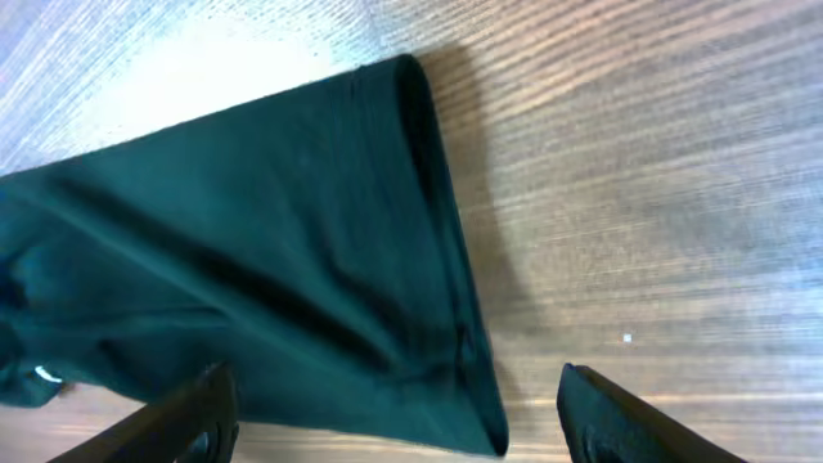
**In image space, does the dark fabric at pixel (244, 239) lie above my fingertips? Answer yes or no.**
Yes.

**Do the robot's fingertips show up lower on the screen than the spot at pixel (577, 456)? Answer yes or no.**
No.

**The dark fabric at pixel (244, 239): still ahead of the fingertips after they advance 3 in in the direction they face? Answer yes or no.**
yes

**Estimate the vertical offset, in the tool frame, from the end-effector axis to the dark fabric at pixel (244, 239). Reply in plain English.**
You'd move 0.9 in down.

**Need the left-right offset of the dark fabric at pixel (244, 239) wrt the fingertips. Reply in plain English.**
It comes to 3.4 in left.

